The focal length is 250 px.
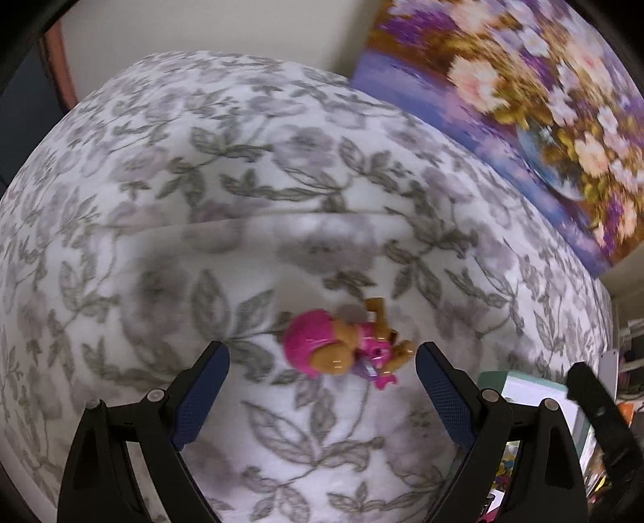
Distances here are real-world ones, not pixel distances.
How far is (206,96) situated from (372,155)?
0.720ft

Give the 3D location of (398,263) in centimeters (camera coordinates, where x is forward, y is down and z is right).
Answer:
(18.5, -1.0, 6.0)

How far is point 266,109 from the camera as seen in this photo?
22.5 cm

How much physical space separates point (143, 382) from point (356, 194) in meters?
0.220

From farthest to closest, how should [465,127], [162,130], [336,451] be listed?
[465,127]
[162,130]
[336,451]

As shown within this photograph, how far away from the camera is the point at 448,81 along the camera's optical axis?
209 millimetres

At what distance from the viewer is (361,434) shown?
0.458 feet

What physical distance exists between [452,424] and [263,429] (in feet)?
0.370

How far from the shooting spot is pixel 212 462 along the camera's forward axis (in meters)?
0.116

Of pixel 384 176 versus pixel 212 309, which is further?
pixel 384 176

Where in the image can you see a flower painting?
(523, 101)

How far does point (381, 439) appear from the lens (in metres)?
0.140

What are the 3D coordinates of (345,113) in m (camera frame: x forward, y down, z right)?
(0.243, -0.190, 0.029)

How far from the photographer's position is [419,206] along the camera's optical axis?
0.208 m

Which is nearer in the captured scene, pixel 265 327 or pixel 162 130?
pixel 265 327

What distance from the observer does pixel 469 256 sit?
202 millimetres

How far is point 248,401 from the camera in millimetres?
136

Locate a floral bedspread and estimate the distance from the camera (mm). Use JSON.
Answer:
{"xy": [201, 169], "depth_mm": 185}

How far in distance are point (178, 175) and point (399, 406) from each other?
25.6 centimetres
